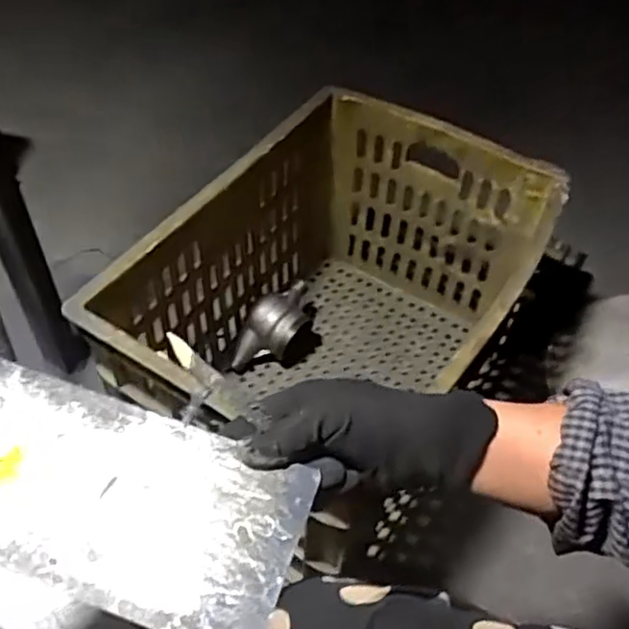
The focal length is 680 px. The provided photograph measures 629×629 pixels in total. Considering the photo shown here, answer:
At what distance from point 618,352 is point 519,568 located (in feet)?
1.21

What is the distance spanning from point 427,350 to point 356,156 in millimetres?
309

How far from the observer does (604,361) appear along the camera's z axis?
991mm

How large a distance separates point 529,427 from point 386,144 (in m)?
0.62

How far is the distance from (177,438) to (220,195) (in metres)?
0.45

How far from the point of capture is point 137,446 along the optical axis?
0.42 meters

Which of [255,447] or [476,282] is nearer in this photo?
[255,447]

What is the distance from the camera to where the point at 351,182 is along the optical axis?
1.03m

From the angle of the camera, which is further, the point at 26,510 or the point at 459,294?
the point at 459,294

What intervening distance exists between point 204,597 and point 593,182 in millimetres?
1116

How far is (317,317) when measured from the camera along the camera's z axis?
107.9 centimetres

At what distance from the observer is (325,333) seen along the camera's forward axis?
1.06m

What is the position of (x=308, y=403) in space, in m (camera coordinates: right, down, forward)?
(-0.004, 0.055, 0.422)

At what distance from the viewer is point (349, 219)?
3.542ft

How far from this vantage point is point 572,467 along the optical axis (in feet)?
1.27

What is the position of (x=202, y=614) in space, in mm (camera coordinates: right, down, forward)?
(-59, 157, 352)

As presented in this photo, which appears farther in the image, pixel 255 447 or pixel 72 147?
pixel 72 147

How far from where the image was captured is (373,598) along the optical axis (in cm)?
35.8

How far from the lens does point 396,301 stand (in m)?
1.10

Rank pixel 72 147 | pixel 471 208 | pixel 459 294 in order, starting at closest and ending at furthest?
pixel 471 208
pixel 459 294
pixel 72 147

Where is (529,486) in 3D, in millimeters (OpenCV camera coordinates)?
(130, 104, 414)

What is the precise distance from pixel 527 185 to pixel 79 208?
1075 millimetres

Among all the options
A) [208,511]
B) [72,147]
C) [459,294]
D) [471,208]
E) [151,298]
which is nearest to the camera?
[208,511]
